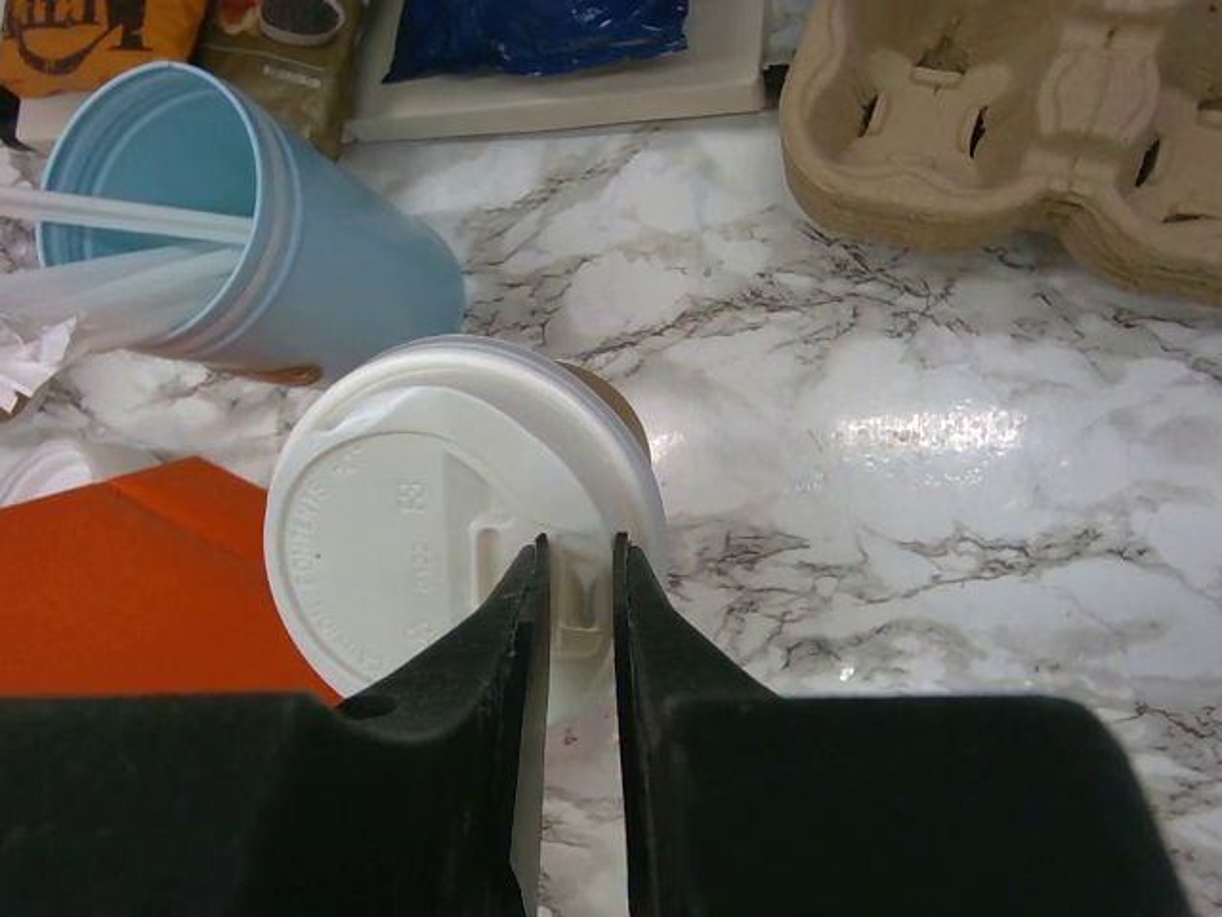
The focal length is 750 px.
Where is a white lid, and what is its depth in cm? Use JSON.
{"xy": [461, 447], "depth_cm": 14.4}
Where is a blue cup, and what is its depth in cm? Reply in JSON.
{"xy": [340, 277], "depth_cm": 30.8}
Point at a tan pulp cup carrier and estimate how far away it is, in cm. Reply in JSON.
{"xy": [948, 123], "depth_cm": 31.0}
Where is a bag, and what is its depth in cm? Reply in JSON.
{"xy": [447, 37], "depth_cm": 36.3}
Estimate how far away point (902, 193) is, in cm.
27.4
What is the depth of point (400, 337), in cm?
36.2
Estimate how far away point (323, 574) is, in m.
0.160
